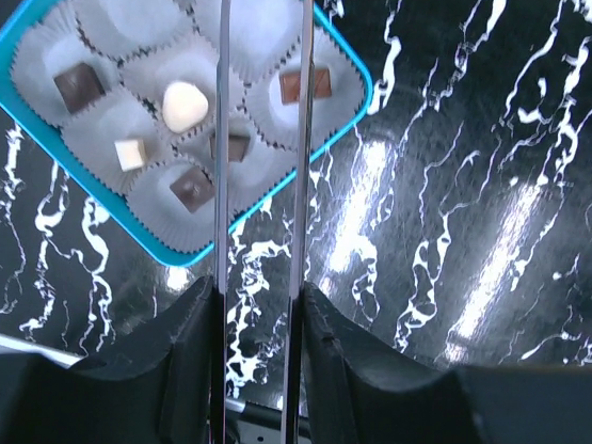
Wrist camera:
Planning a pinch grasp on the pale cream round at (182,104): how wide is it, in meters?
0.032
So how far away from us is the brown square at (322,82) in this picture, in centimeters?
28.3
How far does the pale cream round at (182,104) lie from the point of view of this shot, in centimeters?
28.4
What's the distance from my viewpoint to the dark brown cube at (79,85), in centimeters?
28.4
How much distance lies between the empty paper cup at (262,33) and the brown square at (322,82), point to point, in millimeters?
51
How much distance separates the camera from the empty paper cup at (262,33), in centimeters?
26.6
